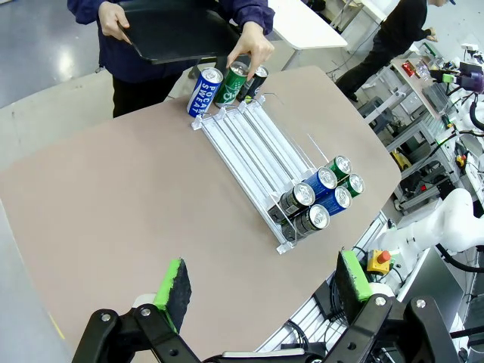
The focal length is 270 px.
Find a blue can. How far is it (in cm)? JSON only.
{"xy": [210, 79], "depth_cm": 57.8}
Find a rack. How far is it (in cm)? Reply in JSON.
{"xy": [265, 159], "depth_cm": 70.3}
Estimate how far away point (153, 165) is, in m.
0.575
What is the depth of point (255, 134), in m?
0.729
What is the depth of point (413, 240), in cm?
82.3
